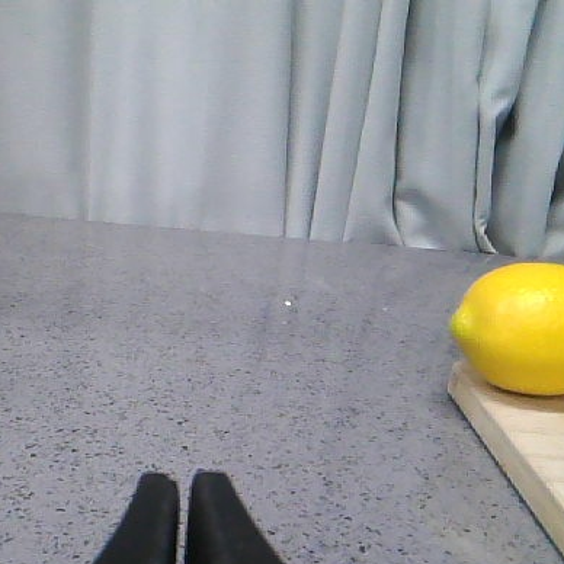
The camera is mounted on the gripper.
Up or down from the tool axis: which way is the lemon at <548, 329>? Down
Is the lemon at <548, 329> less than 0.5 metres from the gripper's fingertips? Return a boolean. True
